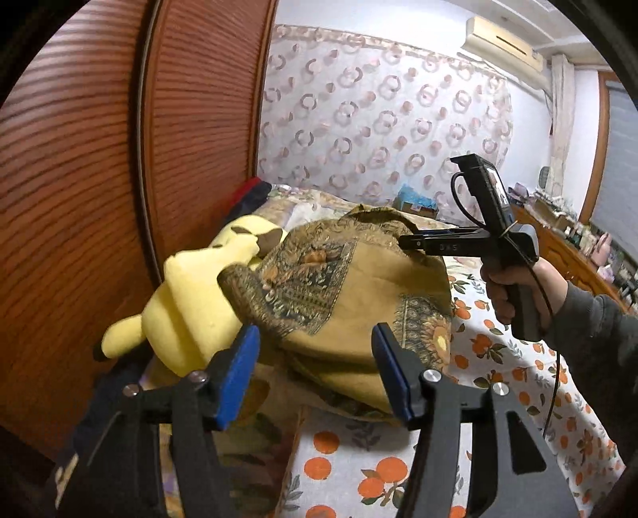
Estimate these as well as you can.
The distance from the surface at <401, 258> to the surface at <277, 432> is 35 cm.
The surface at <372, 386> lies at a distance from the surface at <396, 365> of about 7 cm.
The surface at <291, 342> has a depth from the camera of 14 cm.
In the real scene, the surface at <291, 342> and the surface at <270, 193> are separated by 116 cm, point to point.
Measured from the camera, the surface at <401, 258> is 26 cm away.
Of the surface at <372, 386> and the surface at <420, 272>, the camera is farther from the surface at <420, 272>.
